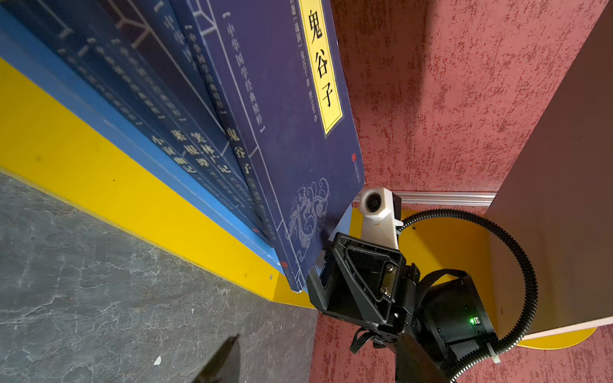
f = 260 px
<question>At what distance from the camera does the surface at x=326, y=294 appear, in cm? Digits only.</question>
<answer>26.1</answer>
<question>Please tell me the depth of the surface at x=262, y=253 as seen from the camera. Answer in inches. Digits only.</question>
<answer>8.7</answer>
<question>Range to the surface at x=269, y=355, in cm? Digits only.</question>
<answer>53.1</answer>
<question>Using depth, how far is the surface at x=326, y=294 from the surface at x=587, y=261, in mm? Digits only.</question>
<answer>220</answer>
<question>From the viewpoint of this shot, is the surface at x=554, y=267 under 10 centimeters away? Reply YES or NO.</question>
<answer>NO.</answer>
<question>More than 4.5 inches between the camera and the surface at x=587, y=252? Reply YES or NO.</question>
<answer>YES.</answer>
